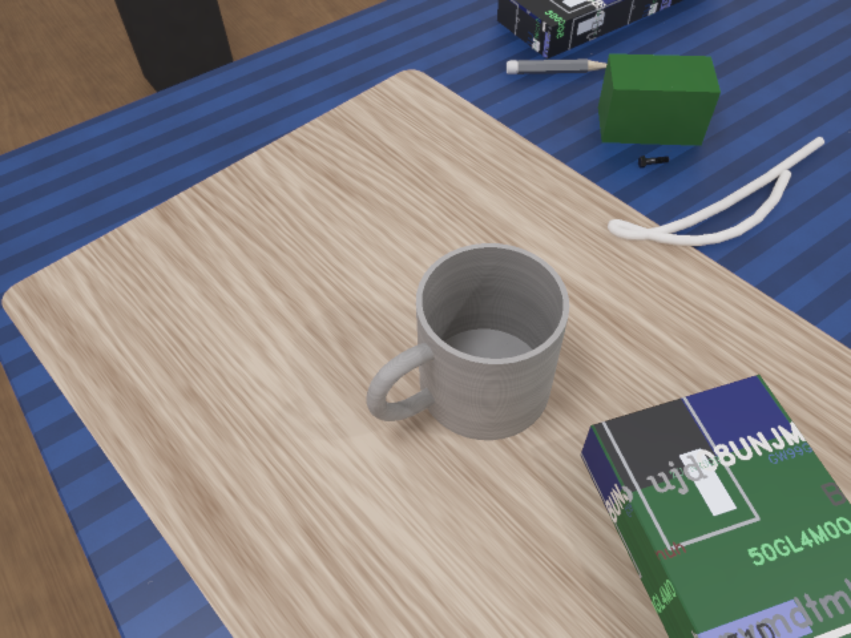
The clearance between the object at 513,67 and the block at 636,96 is 4.1 centimeters.
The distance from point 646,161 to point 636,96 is 4.7 centimeters.
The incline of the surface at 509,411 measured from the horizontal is 90 degrees.
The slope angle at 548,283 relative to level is 89 degrees.
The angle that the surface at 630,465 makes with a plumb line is 90 degrees.
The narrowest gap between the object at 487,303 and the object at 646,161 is 17.9 centimeters.
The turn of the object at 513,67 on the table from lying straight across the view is 0 degrees.
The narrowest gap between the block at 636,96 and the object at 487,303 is 19.4 centimeters.
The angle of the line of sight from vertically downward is 36 degrees.
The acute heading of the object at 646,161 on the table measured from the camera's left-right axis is 7 degrees.
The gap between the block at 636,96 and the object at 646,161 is 1.9 centimeters.
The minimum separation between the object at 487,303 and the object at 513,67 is 25.8 centimeters.
